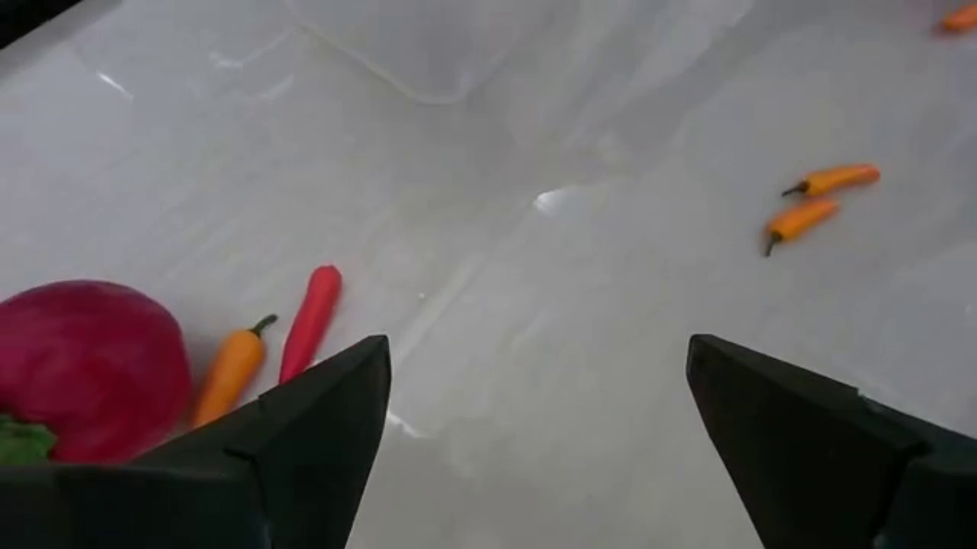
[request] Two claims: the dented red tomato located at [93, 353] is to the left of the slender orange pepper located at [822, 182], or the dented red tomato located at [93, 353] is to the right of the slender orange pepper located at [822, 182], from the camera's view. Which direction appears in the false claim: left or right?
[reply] right
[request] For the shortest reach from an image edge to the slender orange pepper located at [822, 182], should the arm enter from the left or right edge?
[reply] right
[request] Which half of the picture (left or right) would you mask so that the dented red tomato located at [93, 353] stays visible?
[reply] right
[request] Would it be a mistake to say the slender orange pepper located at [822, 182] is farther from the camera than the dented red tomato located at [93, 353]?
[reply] no
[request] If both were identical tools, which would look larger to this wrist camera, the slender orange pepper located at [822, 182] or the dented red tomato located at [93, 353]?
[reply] the dented red tomato
